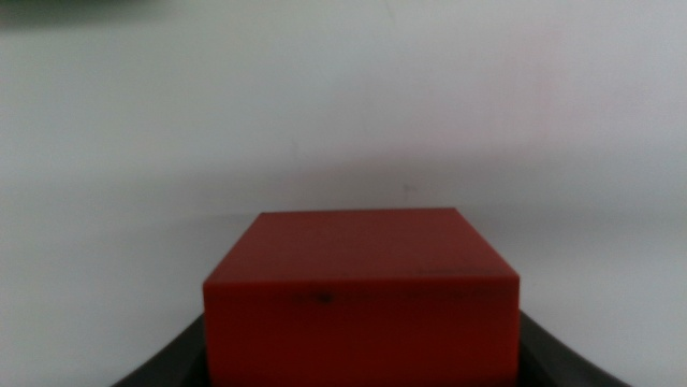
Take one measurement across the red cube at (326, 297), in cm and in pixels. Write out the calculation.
Actual size ≈ 5.2 cm
Opposite edges: (204, 297), (519, 297)
Size in pixels = 519 - 204 = 315 px
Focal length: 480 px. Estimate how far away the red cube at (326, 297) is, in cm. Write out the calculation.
Depth = focal length · actual size / size in pixels = 480 · 5.2 / 315 = 7.9 cm
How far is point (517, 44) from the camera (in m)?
0.11
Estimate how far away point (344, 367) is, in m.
0.08
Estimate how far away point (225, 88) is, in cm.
11.7
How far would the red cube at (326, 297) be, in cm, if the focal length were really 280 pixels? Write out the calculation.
Depth = focal length · actual size / size in pixels = 280 · 5.2 / 315 = 4.6 cm
